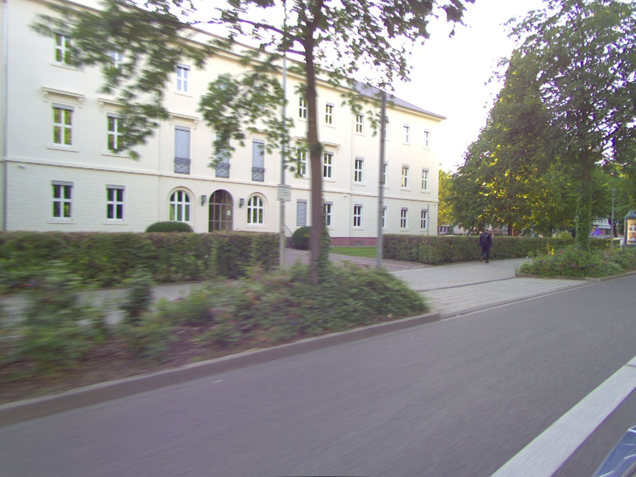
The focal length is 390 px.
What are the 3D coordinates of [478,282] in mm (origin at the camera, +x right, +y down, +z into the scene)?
(5123, 1360, 12528)

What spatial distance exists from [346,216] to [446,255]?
16.2 meters

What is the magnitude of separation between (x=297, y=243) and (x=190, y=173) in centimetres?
842

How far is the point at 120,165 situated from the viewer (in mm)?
23667

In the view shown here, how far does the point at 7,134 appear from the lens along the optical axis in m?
20.5

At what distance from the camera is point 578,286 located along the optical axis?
11.6 m

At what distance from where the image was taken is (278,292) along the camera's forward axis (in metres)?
6.49

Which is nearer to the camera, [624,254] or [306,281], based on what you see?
[306,281]

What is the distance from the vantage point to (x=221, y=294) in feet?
20.3

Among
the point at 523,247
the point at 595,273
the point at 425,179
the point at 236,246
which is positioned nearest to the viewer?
the point at 236,246

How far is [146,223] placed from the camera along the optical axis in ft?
80.6

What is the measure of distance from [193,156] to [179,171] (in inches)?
54.5

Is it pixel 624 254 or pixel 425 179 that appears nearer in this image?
pixel 624 254

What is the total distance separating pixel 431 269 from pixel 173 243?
10204mm

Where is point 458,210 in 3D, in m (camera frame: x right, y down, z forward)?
(11.91, -2.32, 33.35)

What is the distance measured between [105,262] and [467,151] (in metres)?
28.3

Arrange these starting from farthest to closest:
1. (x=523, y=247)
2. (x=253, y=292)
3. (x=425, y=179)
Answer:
1. (x=425, y=179)
2. (x=523, y=247)
3. (x=253, y=292)

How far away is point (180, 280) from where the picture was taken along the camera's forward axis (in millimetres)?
10569

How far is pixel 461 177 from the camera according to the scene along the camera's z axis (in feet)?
103

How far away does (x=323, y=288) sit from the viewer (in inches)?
262

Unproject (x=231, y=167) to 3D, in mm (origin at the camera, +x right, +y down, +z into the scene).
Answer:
(-6110, -4842, 27939)

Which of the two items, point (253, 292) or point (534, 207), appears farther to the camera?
point (534, 207)

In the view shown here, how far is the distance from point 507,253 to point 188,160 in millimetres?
20600
